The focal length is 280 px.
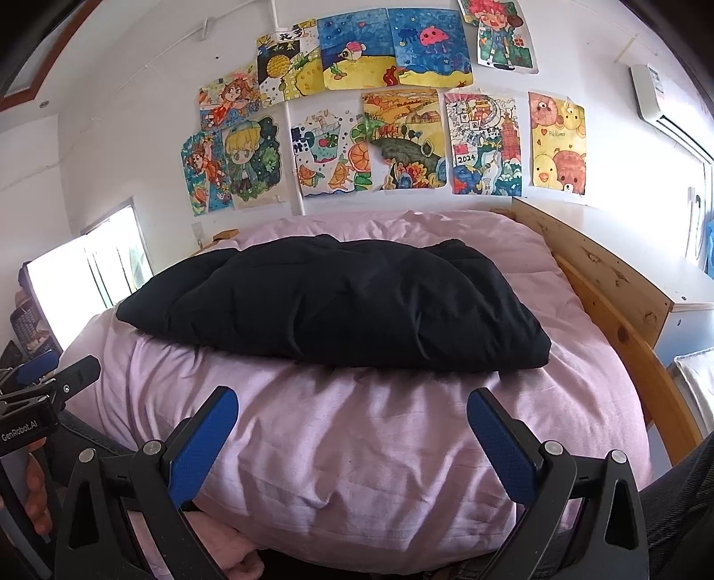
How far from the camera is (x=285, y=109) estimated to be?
698mm

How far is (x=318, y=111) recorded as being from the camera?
69.6 centimetres

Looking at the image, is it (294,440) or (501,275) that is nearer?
(294,440)

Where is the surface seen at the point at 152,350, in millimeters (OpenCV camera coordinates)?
(-246, 51, 272)

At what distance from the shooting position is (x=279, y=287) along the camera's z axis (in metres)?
0.220

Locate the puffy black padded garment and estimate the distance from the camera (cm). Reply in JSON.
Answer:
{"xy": [338, 304], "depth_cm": 20.6}

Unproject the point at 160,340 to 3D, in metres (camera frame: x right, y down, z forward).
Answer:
(-0.239, 0.040, 0.282)

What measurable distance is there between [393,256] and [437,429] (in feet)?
0.506

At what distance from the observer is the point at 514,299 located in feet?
0.666

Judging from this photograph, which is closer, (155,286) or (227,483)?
(227,483)

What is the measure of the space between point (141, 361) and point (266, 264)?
21.1 centimetres

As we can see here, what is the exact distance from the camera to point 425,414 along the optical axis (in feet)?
0.602

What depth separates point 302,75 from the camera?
615mm

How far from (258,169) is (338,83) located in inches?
15.68

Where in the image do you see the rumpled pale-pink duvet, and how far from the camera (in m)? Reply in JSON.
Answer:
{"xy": [380, 437], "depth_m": 0.173}

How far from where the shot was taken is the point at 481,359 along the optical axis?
0.606 feet

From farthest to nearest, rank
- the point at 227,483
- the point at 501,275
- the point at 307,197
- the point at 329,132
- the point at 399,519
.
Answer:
the point at 307,197, the point at 329,132, the point at 501,275, the point at 227,483, the point at 399,519

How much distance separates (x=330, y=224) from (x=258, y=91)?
55.5 cm

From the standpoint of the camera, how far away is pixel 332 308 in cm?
20.6
